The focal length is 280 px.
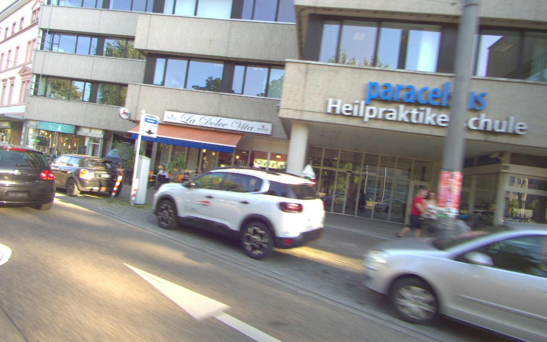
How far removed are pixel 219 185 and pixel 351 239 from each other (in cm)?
440

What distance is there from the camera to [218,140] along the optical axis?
14.7 m

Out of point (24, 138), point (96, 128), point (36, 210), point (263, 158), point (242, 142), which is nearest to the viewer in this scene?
point (36, 210)

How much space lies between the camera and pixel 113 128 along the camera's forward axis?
77.3 feet

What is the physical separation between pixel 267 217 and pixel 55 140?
98.2ft

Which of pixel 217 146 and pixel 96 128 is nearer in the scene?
pixel 217 146

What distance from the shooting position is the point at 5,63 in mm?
30686

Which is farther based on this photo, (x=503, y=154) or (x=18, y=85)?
(x=18, y=85)

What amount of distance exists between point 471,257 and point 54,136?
30947 millimetres

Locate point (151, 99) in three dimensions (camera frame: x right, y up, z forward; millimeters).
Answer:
(-6878, 4255, 15717)

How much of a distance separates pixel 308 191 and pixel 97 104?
25.7 metres

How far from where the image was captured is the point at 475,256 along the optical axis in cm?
320

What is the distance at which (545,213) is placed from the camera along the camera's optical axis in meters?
10.3

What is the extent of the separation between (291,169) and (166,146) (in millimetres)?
9950

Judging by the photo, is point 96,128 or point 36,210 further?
point 96,128

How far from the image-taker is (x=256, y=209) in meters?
5.46

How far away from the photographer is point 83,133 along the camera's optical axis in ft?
79.3

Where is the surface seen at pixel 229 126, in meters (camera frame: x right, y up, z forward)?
(-2.41, 2.69, 14.98)

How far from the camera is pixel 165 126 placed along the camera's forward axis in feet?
51.5

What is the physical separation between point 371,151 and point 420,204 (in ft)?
20.4

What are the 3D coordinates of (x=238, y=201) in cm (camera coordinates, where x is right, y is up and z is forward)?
(-73, -46, 573)

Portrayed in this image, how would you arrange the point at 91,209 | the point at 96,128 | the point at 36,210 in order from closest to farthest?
the point at 36,210 < the point at 91,209 < the point at 96,128

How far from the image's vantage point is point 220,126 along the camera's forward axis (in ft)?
49.4
